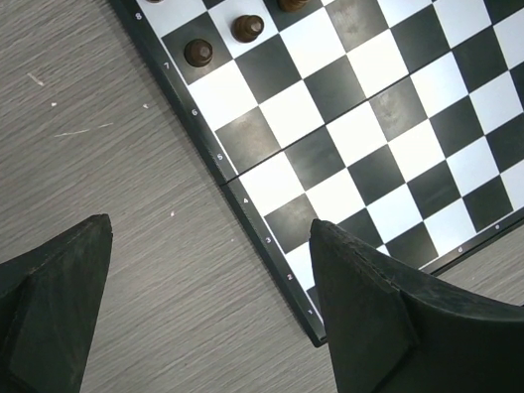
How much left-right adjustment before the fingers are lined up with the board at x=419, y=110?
Roughly 13.6 cm to the right.
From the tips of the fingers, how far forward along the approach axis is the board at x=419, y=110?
12.7 cm along the approach axis.
